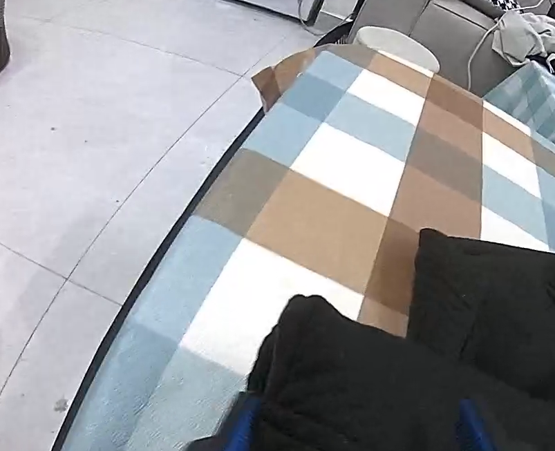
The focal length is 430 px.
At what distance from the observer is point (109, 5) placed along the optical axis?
64.75 inches

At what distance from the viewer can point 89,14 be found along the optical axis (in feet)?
5.100

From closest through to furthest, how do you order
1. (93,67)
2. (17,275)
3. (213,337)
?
1. (213,337)
2. (17,275)
3. (93,67)

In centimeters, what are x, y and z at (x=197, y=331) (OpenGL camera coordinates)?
(-3.9, -4.9, -19.3)

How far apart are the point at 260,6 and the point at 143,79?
93.9cm

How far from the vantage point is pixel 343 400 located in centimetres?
13.4

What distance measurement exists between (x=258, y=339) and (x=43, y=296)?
0.701 metres

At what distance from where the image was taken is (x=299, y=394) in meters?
0.133

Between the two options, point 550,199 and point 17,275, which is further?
point 17,275

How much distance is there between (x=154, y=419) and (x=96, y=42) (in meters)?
1.612

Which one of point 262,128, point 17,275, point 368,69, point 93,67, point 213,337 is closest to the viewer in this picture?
point 213,337

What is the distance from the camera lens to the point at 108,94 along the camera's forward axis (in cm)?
120.1

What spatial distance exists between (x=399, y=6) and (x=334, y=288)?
1588mm

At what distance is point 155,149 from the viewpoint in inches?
42.49

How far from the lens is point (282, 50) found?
64.90 inches

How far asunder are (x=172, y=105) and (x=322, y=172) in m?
1.056

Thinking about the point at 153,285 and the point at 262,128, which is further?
the point at 262,128

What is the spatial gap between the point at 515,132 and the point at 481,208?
0.216 meters

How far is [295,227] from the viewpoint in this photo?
253 mm

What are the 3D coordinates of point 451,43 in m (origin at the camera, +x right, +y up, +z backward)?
(0.662, 0.769, -1.501)

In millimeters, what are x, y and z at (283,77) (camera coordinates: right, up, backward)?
(2, 182, -496)

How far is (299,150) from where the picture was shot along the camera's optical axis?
0.991 feet
